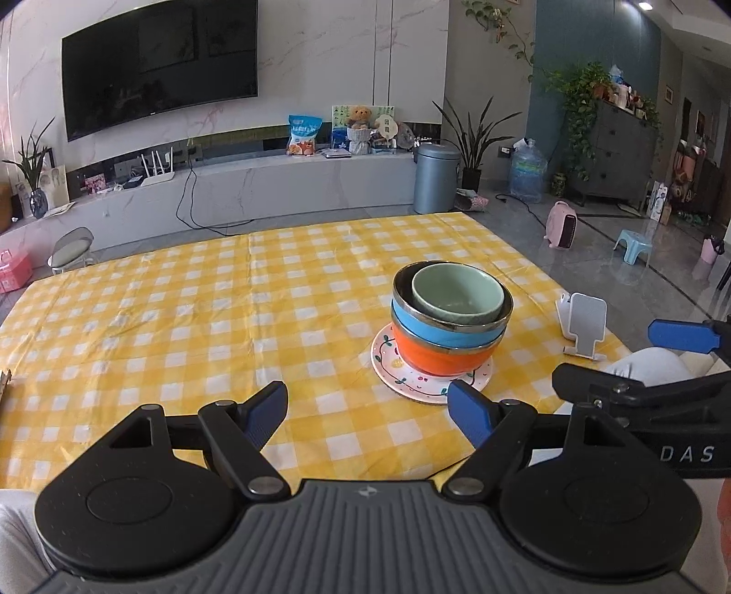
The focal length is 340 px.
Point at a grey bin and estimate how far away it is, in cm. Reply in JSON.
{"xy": [437, 161], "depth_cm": 170.3}
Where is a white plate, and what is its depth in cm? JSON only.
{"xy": [420, 386], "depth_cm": 36.2}
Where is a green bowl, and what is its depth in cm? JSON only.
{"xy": [458, 294], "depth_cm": 37.8}
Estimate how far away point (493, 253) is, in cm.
66.0
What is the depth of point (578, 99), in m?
1.95
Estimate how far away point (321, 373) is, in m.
0.39
